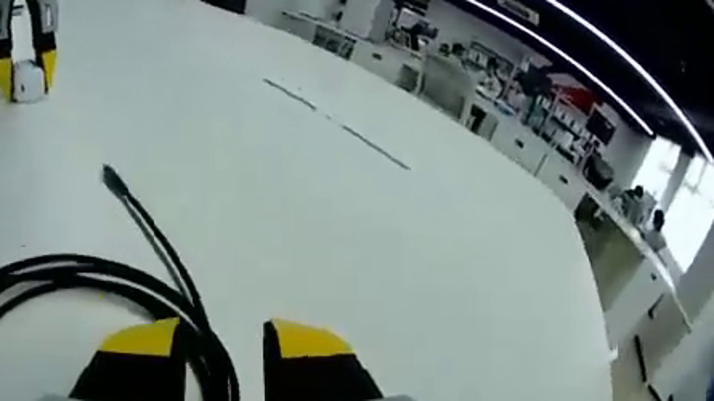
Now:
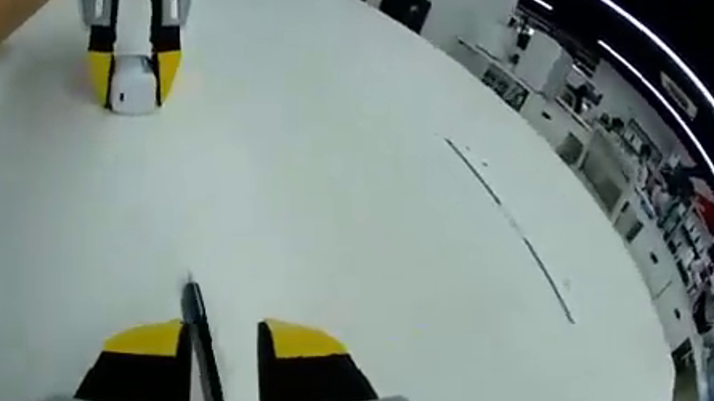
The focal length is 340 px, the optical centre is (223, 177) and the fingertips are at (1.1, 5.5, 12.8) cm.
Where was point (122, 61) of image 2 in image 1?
[18, 63]
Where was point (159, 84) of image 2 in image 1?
[45, 76]
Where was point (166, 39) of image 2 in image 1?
[45, 42]
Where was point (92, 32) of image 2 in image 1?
out of view
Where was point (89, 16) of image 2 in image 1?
out of view
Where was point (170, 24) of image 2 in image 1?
[47, 31]
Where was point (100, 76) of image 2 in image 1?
[3, 77]
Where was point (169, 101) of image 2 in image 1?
[53, 90]
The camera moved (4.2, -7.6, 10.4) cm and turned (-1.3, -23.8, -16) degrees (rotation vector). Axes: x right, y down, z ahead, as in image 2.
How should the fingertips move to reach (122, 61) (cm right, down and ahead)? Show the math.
Match in image 1: (18, 63)
Lens distortion: too large to triangulate
Depth by eye ≈ 27.1 cm
Right of the camera ≈ -8.7 cm
Down from the camera ≈ -9.9 cm
From the fingertips = (right, down, depth) − fingertips = (-8.7, -9.9, 27.1) − (1.1, 5.5, 12.8) = (-9.8, -15.4, 14.3) cm
Is that point where the fingertips would close? no
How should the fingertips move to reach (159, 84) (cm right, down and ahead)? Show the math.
Match in image 1: (45, 76)
Lens distortion: too large to triangulate
Depth by eye ≈ 27.9 cm
Right of the camera ≈ -5.5 cm
Down from the camera ≈ -7.9 cm
From the fingertips = (right, down, depth) − fingertips = (-5.5, -7.9, 27.9) − (1.1, 5.5, 12.8) = (-6.6, -13.4, 15.1) cm
Is that point where the fingertips would close? no
